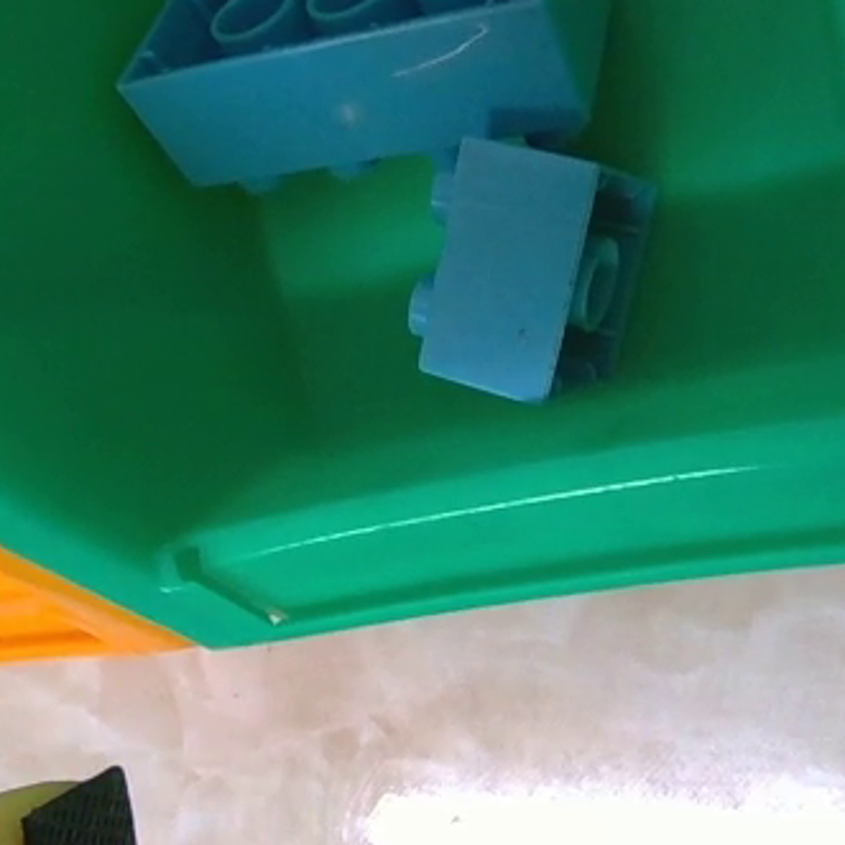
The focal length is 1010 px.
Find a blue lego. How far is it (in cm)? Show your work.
Position in the image: (522, 307)
Endpoints: (502, 394), (553, 154)
Apparent span = √((553 - 502)² + (394 - 154)²) = 245 px
True span ≈ 3.1 cm
Distance = focal length · true span / apparent span = 1010 · 3.1 / 245 = 12.8 cm
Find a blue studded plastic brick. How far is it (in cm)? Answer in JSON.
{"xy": [419, 26], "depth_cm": 12.3}
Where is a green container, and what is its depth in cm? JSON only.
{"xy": [149, 379], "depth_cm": 14.4}
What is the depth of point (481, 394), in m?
0.164
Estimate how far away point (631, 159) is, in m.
0.154
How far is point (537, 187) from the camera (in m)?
0.126
